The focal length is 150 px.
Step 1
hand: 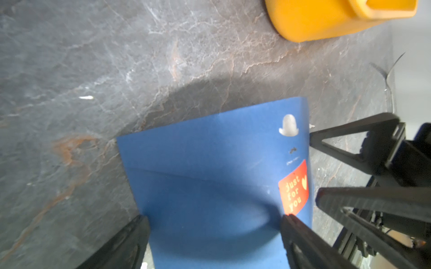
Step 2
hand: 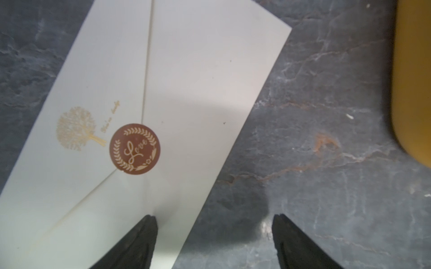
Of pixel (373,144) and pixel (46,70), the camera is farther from pixel (373,144).
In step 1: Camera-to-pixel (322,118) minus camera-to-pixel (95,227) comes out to 12.7cm.
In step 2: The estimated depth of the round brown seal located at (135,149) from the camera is 9.3cm.
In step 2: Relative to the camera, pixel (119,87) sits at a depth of 9.0cm.
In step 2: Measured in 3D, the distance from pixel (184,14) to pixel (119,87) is 5.7cm.
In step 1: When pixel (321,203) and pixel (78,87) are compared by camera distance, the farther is pixel (321,203).
